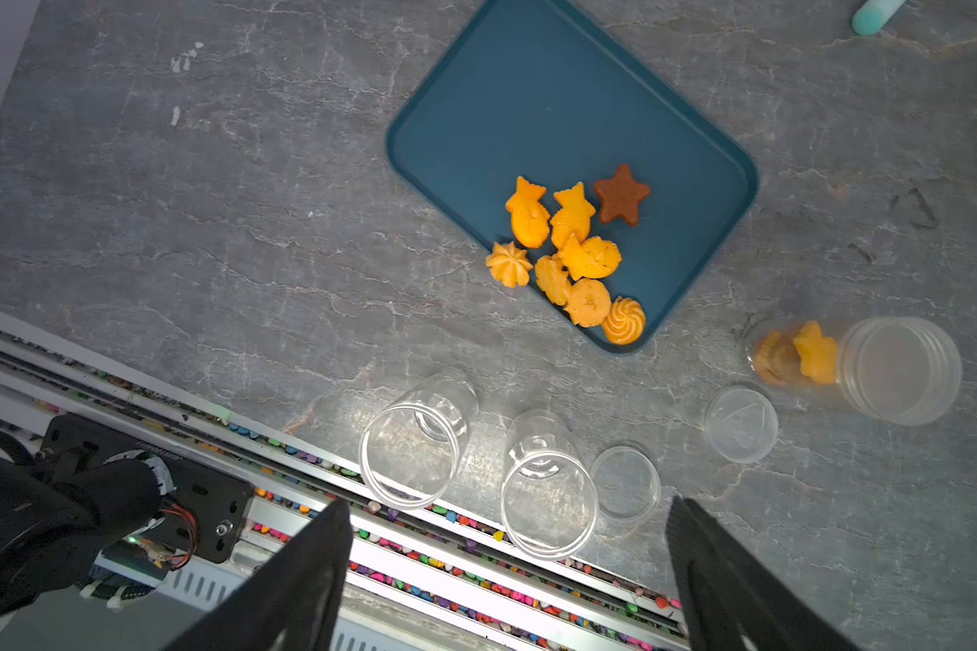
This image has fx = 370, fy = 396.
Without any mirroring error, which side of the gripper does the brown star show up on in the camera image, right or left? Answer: Right
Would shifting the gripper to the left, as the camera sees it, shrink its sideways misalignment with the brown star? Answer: No
